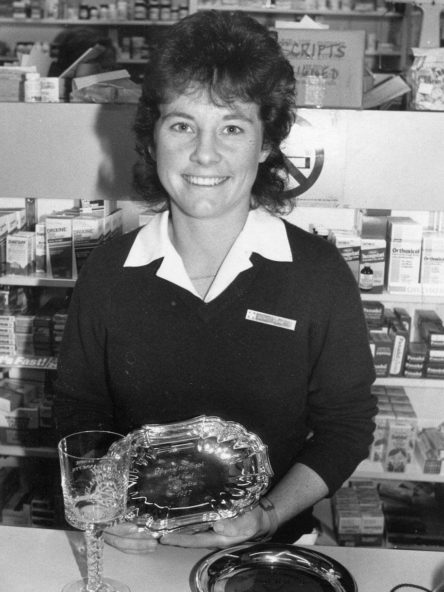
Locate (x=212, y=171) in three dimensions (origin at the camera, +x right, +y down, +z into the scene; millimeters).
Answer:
(-19, -251, 1316)

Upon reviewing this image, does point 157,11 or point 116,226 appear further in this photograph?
point 157,11

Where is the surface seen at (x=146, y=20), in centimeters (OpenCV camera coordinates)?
(-61, -222, 528)

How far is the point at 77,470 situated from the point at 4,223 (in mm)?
1840

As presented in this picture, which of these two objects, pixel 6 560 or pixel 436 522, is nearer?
pixel 6 560

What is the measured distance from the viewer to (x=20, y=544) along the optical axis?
1.01m

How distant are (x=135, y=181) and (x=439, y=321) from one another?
148cm

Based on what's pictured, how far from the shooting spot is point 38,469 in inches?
116

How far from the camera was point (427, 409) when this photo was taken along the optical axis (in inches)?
106

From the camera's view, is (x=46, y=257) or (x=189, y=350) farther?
(x=46, y=257)

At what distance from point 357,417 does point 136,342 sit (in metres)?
0.51

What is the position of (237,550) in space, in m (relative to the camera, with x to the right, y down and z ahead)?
(0.02, 0.39, 1.01)

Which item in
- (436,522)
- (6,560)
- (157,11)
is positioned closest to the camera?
(6,560)

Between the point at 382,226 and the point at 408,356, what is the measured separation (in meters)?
0.51

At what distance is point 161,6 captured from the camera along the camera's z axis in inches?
207

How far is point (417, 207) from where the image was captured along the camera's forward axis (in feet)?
7.84

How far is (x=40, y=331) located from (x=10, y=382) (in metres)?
0.39

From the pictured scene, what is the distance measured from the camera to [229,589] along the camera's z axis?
92cm

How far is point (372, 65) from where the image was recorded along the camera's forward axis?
5.61 metres

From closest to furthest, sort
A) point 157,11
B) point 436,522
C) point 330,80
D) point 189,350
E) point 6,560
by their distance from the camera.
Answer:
point 6,560 < point 189,350 < point 330,80 < point 436,522 < point 157,11

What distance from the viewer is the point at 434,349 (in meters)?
2.54

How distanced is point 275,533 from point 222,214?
0.71 metres

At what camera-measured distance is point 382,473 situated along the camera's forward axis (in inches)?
102
